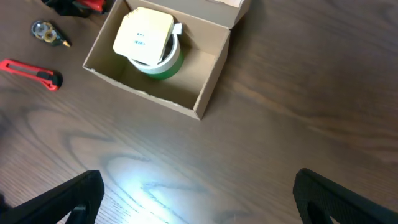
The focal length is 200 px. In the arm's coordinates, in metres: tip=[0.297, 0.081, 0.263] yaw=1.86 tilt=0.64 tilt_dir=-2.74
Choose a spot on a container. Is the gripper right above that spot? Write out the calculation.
Container: at (208, 87)
Where the gripper would land: (210, 162)
Error right in the image ≈ 0.000 m
Error up in the image ≈ 0.115 m
Image right, in the arm's axes = (cos(yaw), sin(yaw)) = (cos(1.86), sin(1.86)) = (-0.285, 0.958)
Image up, in the arm's axes = (-sin(yaw), cos(yaw)) = (-0.958, -0.285)
Move = error right * image right + error up * image up = 0.000 * (-0.285, 0.958) + 0.115 * (-0.958, -0.285) = (-0.110, -0.033) m
New position = tip + move = (0.297, 0.081) + (-0.110, -0.033) = (0.187, 0.048) m
Distance to move = sqrt((-0.110)^2 + (-0.033)^2) = 0.115 m
Lined up (within 0.02 m)? 0.115 >= 0.02, so no
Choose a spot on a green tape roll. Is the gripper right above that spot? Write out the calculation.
Green tape roll: at (163, 62)
Where the gripper would land: (210, 162)
Error right in the image ≈ -0.072 m
Error up in the image ≈ 0.156 m
Image right, in the arm's axes = (cos(yaw), sin(yaw)) = (cos(1.86), sin(1.86)) = (-0.285, 0.958)
Image up, in the arm's axes = (-sin(yaw), cos(yaw)) = (-0.958, -0.285)
Move = error right * image right + error up * image up = -0.072 * (-0.285, 0.958) + 0.156 * (-0.958, -0.285) = (-0.129, -0.113) m
New position = tip + move = (0.297, 0.081) + (-0.129, -0.113) = (0.168, -0.032) m
Distance to move = sqrt((-0.129)^2 + (-0.113)^2) = 0.171 m
Lined up (within 0.02 m)? 0.171 >= 0.02, so no
